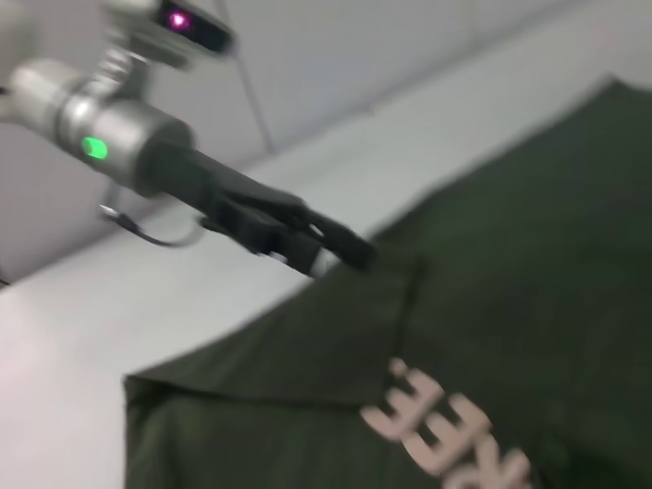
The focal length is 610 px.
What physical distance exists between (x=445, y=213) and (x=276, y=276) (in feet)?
0.575

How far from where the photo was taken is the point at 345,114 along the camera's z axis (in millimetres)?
888

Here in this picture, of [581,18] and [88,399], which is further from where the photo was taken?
[581,18]

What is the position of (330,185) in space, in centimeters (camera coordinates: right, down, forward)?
(-0.2, -7.1, 72.1)

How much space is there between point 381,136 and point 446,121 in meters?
0.083

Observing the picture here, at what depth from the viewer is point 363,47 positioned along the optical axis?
0.911 metres

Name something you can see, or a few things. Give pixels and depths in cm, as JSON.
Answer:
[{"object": "cloth", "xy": [510, 306], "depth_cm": 46.7}]

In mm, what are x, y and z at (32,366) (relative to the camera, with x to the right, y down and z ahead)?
(-293, 117, 608)

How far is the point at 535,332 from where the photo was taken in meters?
0.437

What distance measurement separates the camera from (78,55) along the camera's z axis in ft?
2.337

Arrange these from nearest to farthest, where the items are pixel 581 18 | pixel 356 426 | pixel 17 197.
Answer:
pixel 356 426 < pixel 17 197 < pixel 581 18

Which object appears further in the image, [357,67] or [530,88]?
[357,67]

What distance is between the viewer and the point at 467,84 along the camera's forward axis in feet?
2.759

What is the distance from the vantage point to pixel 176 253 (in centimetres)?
70.4

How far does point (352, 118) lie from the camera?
2.842 ft

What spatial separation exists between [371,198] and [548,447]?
0.360 metres

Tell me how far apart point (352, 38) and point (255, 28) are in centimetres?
15.1

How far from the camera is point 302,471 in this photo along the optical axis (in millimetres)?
403
